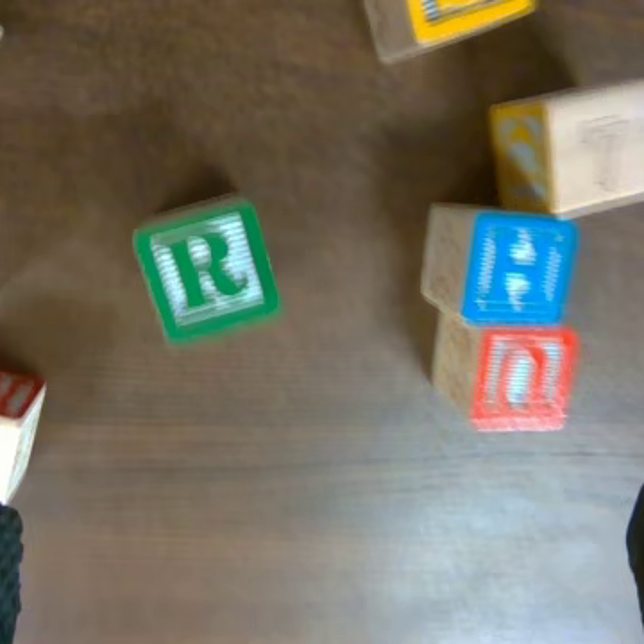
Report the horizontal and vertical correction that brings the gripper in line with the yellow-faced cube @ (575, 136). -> 7.0 centimetres right / 5.0 centimetres up
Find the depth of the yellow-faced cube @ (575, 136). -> about 14.9 centimetres
